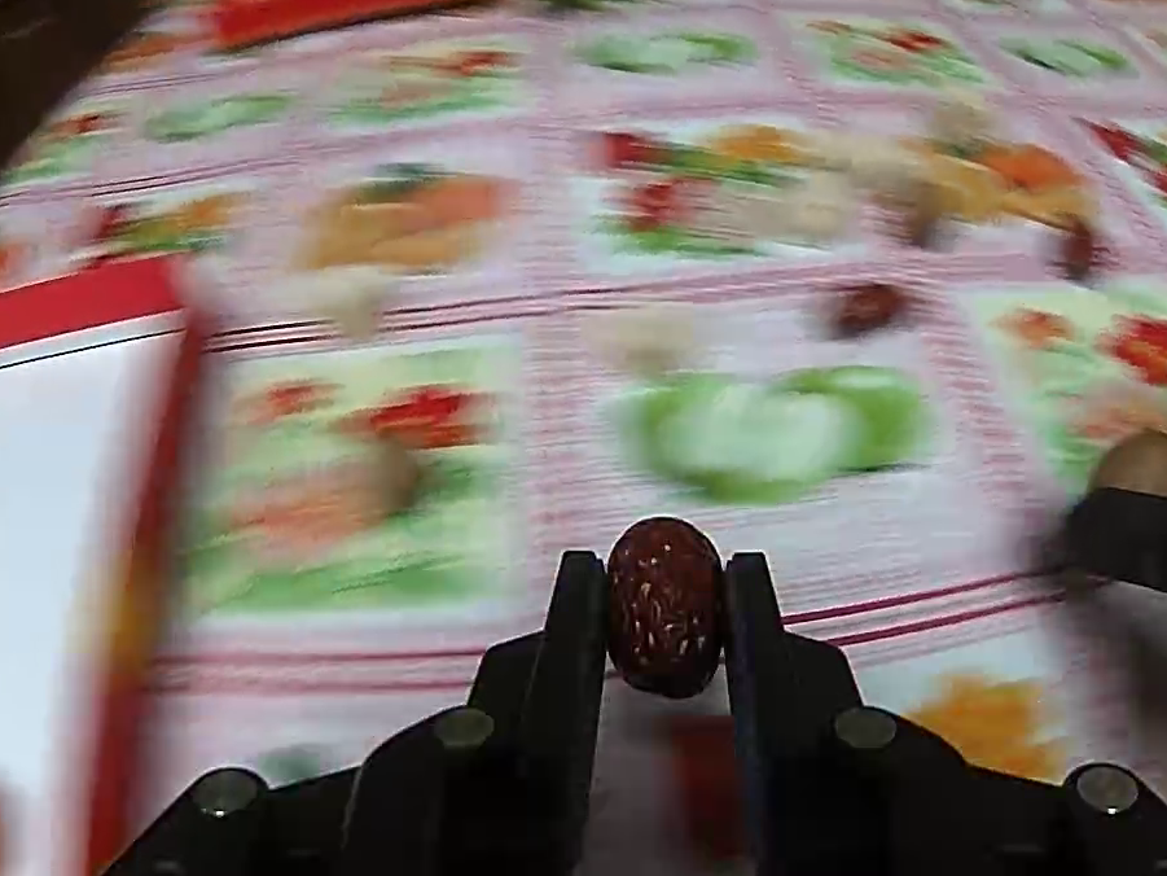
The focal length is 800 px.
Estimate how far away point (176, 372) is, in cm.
19.7
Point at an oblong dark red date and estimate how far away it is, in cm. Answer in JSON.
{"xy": [661, 565], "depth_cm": 11.5}
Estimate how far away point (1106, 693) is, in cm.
15.4
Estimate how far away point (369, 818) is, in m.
0.062
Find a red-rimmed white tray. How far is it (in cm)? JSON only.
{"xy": [7, 535], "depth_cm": 17.1}
